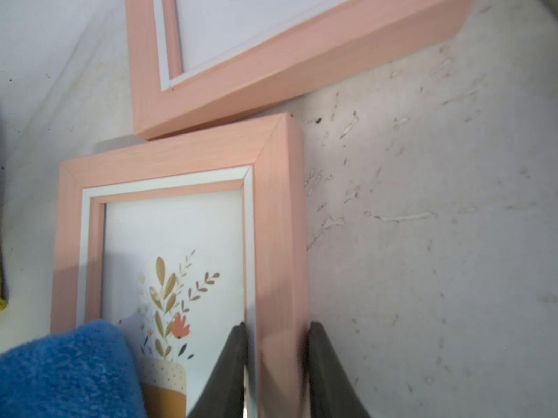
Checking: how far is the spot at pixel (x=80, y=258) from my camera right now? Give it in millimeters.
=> roughly 135 mm
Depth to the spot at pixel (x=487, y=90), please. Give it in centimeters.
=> roughly 8.2 cm
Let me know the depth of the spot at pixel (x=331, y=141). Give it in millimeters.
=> roughly 100 mm
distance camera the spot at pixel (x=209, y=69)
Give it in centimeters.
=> roughly 10.2 cm
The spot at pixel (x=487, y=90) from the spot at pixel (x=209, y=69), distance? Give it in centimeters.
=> roughly 10.7 cm
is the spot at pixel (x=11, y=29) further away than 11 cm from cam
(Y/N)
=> Y
